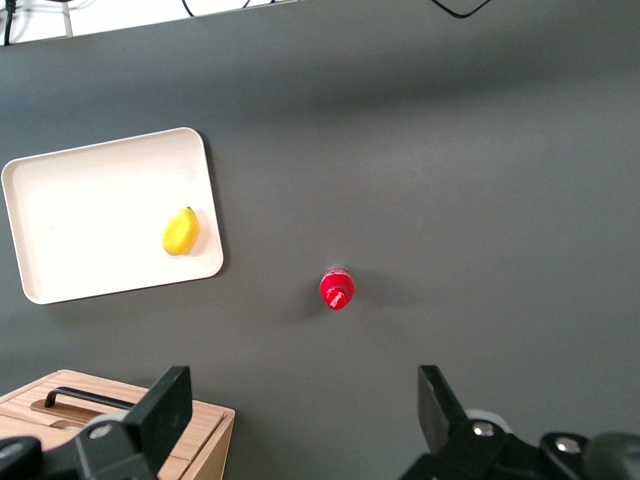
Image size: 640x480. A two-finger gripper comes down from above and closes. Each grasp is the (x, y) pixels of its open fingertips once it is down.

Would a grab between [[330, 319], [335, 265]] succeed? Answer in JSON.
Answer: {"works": true}

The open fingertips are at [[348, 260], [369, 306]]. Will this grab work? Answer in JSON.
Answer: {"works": false, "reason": "misses"}

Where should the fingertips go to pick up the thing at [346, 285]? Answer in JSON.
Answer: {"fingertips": [[325, 271], [350, 311]]}

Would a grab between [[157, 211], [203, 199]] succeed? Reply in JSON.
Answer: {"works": false, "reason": "slips"}

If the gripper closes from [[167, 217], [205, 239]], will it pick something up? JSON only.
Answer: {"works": true}

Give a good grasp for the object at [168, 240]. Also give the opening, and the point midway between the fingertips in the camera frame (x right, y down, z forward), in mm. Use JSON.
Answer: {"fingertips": [[167, 219], [201, 248]], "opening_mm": 79, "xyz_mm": [-244, -12, 669]}

